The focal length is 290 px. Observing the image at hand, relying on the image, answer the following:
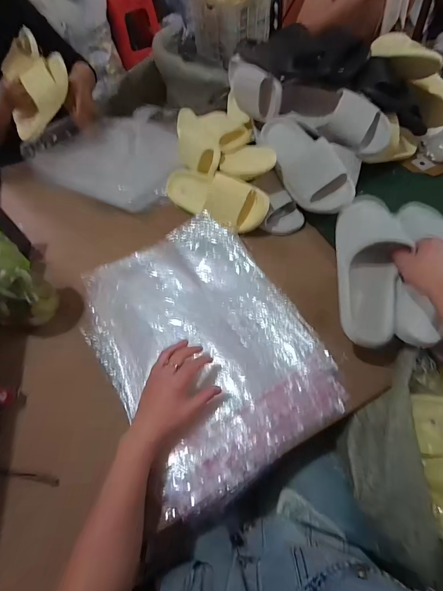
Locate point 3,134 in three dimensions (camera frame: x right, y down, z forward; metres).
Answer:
(-0.624, -0.462, 0.844)

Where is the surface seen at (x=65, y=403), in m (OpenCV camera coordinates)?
(-0.280, 0.193, 0.529)

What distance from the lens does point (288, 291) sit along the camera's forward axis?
0.769 meters

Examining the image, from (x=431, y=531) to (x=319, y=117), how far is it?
2.444 feet

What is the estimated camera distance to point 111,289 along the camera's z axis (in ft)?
1.909

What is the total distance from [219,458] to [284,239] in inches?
19.75

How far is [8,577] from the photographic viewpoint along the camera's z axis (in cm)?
41.5

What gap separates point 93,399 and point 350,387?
1.826ft

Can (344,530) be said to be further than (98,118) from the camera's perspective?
No

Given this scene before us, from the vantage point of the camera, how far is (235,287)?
58.5cm

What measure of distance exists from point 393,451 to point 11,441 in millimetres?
584

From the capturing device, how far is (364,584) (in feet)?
0.745

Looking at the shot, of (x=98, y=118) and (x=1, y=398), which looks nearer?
(x=1, y=398)

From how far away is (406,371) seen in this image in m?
0.462

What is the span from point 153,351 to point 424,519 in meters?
0.458

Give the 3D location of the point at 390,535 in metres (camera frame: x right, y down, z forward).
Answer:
(0.232, 0.329, 0.404)

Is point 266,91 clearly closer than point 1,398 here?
No

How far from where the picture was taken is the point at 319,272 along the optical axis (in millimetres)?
739

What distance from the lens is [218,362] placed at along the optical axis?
505 millimetres

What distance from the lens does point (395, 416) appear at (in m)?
0.432

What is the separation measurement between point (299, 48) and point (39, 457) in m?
0.937

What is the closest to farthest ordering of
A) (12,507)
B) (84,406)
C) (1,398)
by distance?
(12,507)
(1,398)
(84,406)

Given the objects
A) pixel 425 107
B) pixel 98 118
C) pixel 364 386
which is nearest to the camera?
pixel 364 386
